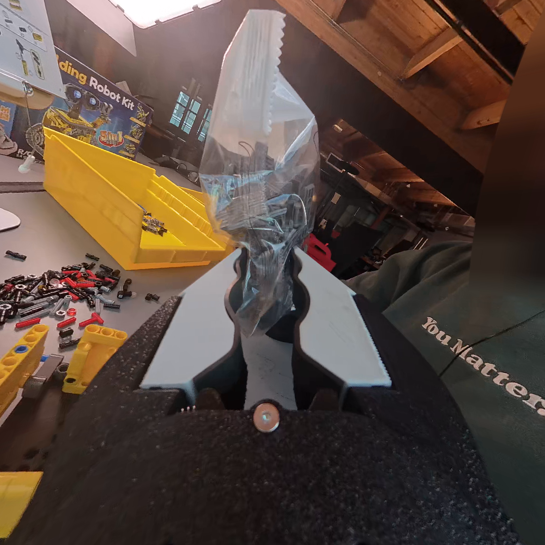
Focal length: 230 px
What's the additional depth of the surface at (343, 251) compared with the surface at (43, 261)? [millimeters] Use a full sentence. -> The front-to-back separation from the surface at (43, 261) back to the surface at (343, 251) is 1137mm.
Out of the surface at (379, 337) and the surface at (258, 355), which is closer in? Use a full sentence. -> Of the surface at (379, 337) and the surface at (258, 355), the one in front from the camera's view is the surface at (379, 337).
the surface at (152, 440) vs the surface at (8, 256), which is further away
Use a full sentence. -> Of the pair the surface at (152, 440) and the surface at (8, 256), the one farther out is the surface at (8, 256).
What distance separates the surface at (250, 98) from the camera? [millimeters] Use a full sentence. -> The range from the camera to the surface at (250, 98) is 99mm.
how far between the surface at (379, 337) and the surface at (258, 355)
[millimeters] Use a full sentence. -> The direct distance between the surface at (379, 337) and the surface at (258, 355) works out to 284mm.
